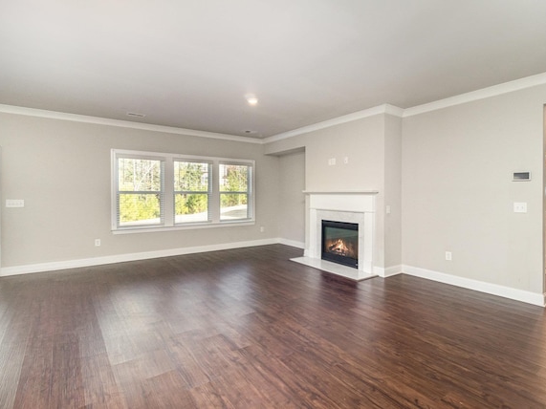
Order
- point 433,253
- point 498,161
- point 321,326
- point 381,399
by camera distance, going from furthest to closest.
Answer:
1. point 433,253
2. point 498,161
3. point 321,326
4. point 381,399

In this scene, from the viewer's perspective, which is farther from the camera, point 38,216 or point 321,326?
point 38,216

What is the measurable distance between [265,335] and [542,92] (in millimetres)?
4314

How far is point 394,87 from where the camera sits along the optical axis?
153 inches

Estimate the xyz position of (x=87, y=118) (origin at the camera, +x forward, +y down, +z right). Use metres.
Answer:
(5.24, -1.59, -3.44)

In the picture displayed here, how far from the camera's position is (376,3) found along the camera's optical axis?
2.16m

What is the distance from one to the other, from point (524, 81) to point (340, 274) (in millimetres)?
3559

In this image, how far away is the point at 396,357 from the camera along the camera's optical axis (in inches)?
92.5

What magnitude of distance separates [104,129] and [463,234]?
21.1ft

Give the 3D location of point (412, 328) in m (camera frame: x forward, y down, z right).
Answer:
(2.87, 1.24, 1.40)

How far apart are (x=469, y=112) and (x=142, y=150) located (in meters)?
5.78

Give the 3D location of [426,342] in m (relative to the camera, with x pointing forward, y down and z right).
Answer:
(2.60, 1.25, 1.39)

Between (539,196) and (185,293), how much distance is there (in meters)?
4.65

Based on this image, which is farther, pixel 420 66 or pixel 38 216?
pixel 38 216

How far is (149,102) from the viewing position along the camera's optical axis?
446 centimetres

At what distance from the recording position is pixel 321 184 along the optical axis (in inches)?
230

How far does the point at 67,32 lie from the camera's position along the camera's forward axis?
8.28ft

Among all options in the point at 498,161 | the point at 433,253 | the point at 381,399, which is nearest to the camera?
the point at 381,399

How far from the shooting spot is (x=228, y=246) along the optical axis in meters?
6.97

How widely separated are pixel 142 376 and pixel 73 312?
5.59 ft

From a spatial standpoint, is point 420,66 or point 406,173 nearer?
point 420,66

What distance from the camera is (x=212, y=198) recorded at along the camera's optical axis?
676cm

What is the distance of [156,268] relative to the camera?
517cm
